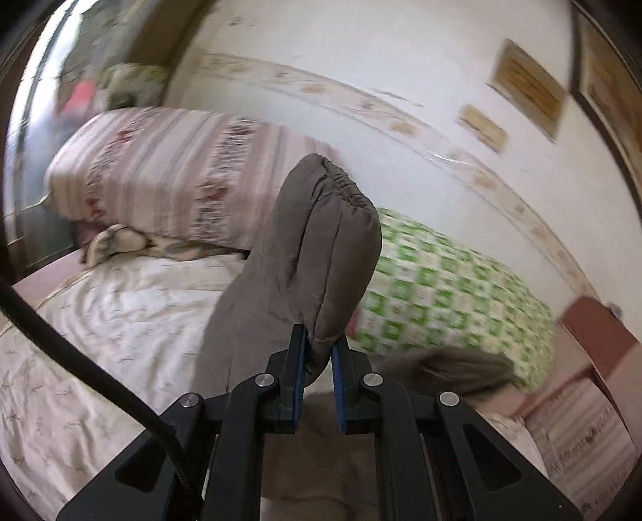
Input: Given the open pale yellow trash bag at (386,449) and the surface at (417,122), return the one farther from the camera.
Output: Not in view
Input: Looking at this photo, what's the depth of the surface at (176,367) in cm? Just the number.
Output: 30.3
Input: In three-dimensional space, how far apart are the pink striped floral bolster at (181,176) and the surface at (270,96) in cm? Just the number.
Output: 47.6
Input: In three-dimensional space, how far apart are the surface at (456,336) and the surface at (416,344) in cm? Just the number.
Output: 9.0
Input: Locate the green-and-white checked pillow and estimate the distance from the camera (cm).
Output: (450,297), 45.9 centimeters
